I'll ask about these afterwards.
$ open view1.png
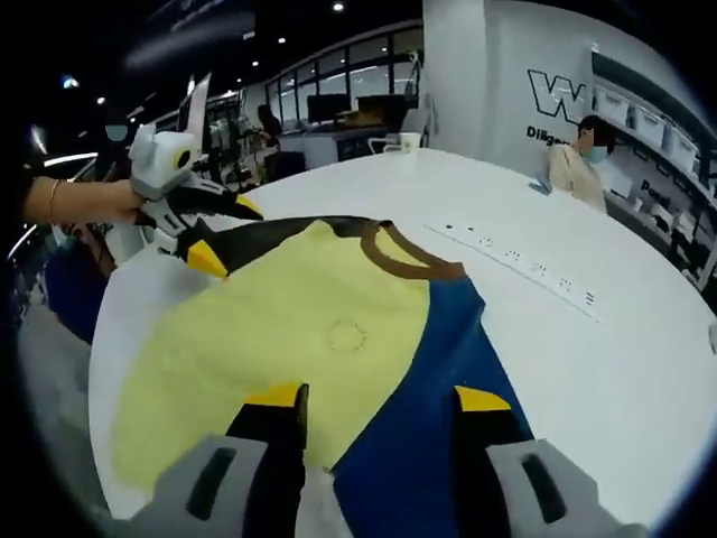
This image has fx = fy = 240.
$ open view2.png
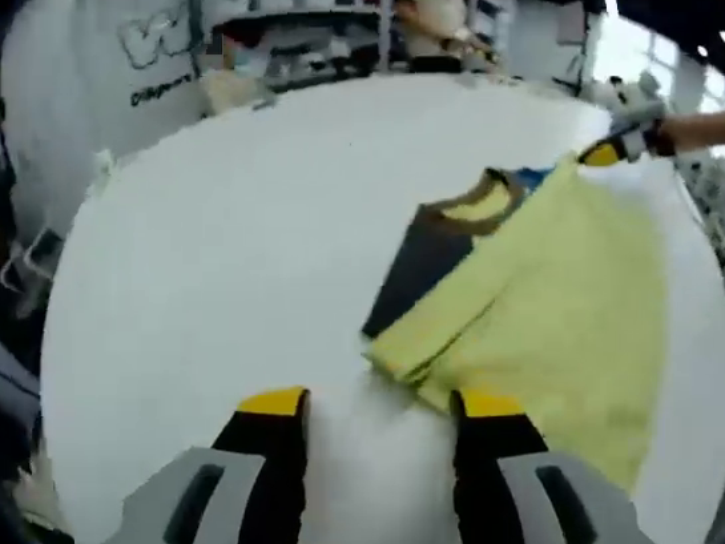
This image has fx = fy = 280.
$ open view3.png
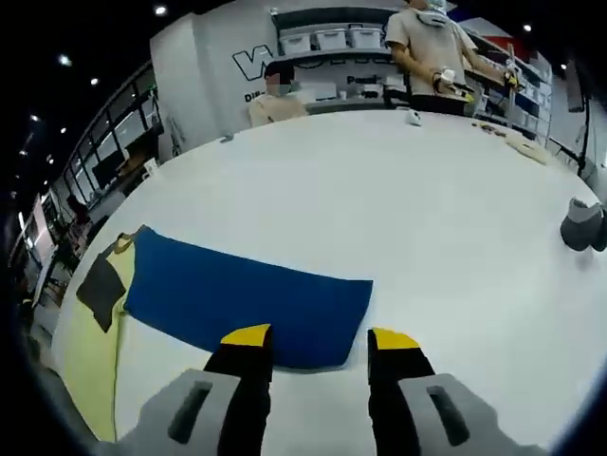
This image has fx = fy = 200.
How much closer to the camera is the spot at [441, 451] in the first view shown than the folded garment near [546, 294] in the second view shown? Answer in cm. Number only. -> 5.8
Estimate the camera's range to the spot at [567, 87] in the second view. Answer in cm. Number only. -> 132.2
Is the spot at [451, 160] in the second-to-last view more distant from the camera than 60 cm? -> no
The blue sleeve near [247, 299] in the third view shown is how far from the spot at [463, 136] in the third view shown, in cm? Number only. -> 73.3
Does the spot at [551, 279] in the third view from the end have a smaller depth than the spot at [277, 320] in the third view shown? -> no
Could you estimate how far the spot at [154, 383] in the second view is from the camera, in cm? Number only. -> 14.3
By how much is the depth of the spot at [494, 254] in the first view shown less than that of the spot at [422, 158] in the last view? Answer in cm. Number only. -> 9.6
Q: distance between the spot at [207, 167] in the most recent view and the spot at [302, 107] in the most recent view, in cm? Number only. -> 114.8
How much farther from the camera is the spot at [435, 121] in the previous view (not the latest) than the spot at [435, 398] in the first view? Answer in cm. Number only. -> 33.0
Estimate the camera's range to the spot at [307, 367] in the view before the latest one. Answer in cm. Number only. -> 15.3
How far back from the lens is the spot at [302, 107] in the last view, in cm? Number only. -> 133.6
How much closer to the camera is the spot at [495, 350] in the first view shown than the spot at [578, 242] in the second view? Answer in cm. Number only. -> 3.7
